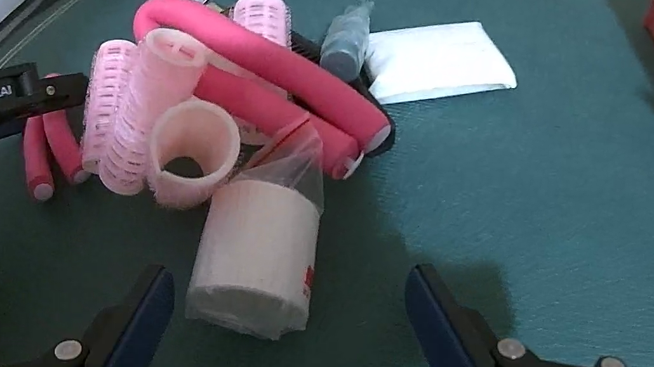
How wide should I open the fingers to get around the plastic-wrapped white roll at (254, 255)? Round it.
roughly 3 centimeters
What's the real length of the plastic-wrapped white roll at (254, 255), longest dimension? Round it.
My estimate is 6 centimeters.
Which of the two, the white packet at (442, 61) or the plastic-wrapped white roll at (254, 255), is further from the camera?
I'd go with the white packet.
Which would the camera see as farther away: the blue-grey tube at (346, 38) or the mat at (517, 229)?
Farther: the blue-grey tube
